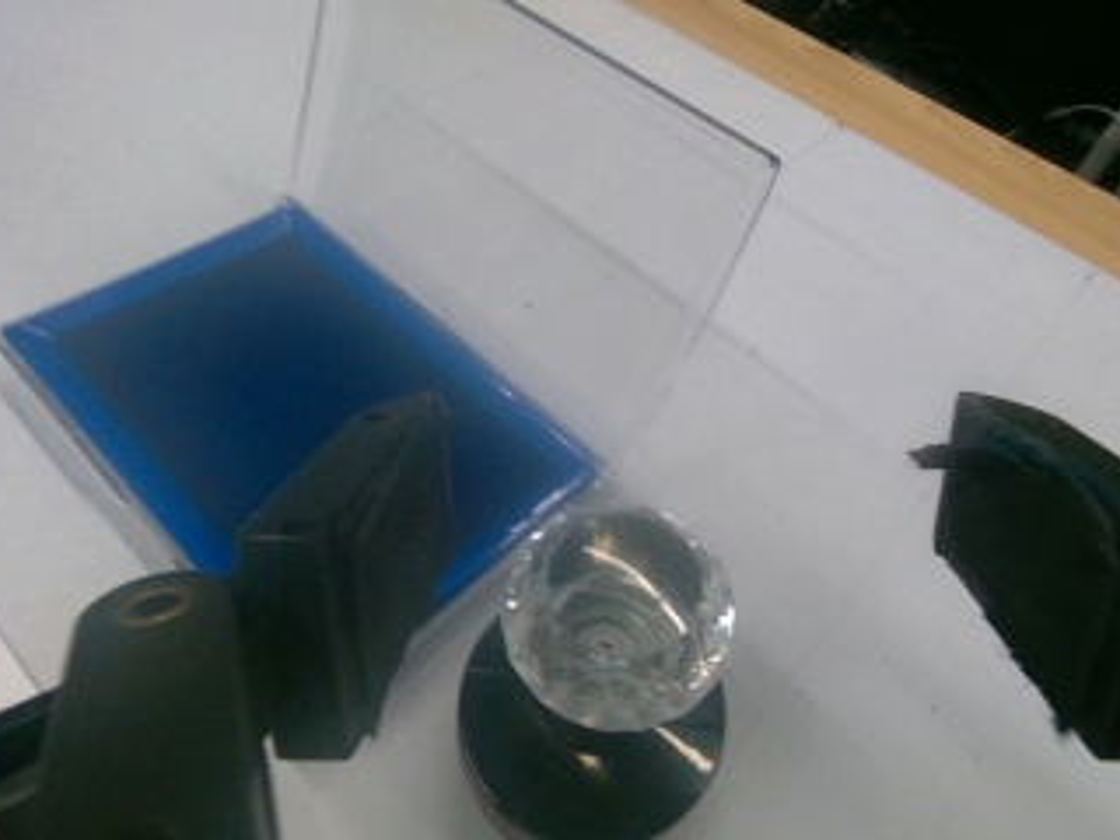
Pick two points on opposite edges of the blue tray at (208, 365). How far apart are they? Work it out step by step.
Actual size ≈ 8.5 cm
Opposite edges: (163, 527), (410, 299)
Size in pixels = √((410 − 163)² + (527 − 299)²) = 336 px
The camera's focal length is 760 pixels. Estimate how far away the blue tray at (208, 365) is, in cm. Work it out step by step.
Distance from the camera = focal length × actual size ÷ size in pixels = 760 × 8.5 ÷ 336 = 19.2 cm
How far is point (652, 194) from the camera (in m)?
0.19
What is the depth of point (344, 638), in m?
0.07
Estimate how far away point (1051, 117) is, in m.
1.51
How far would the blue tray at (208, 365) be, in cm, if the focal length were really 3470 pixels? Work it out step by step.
Distance from the camera = focal length × actual size ÷ size in pixels = 3470 × 8.5 ÷ 336 = 87.8 cm
